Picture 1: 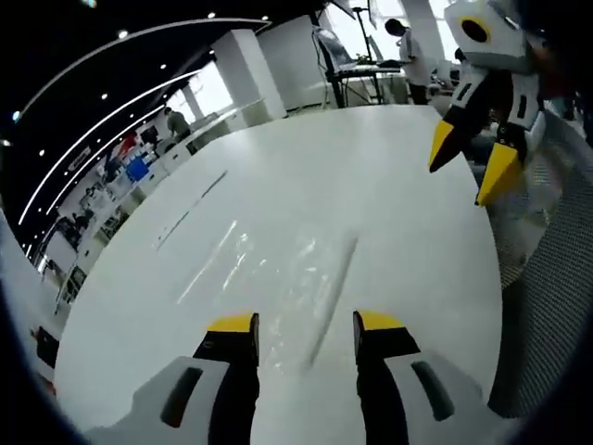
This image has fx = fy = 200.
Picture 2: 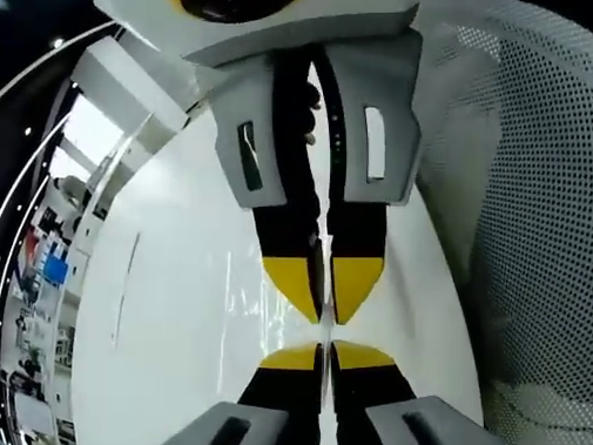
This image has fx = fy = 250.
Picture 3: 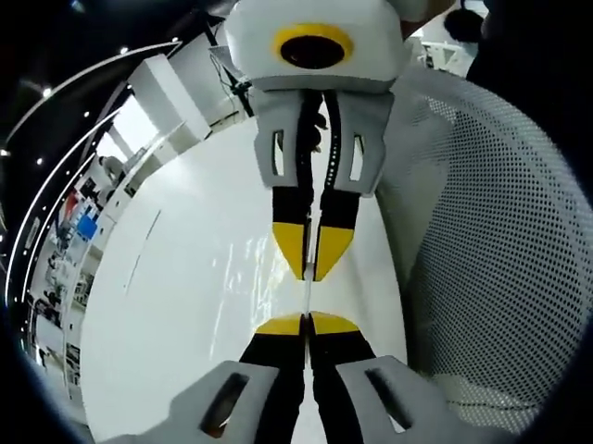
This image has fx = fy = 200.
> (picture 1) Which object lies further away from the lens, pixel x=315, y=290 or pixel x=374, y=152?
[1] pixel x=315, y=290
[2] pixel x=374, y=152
2
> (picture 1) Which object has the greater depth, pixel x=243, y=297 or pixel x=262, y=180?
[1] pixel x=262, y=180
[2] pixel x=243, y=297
1
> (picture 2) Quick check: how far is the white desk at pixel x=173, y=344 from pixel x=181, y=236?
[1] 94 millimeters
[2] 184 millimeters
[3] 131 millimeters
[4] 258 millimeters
2
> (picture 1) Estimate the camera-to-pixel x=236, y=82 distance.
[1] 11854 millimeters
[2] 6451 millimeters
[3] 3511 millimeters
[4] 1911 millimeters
3
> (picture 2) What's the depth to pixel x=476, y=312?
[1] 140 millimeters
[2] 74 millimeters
1
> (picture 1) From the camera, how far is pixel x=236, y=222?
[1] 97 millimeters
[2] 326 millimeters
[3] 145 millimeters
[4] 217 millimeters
2
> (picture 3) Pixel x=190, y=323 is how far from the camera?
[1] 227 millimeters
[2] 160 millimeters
1
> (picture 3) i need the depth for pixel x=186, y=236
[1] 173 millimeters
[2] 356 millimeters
2
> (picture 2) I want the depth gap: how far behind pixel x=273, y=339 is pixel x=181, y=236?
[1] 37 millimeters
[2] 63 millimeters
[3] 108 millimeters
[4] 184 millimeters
4
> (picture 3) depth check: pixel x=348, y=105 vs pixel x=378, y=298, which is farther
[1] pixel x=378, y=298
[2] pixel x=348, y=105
1
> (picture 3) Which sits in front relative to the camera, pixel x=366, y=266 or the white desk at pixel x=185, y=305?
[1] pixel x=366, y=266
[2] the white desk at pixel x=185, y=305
1
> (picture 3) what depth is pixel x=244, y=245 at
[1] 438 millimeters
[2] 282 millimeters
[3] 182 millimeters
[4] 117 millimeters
2
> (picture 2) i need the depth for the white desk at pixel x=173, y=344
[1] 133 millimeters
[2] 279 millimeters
2
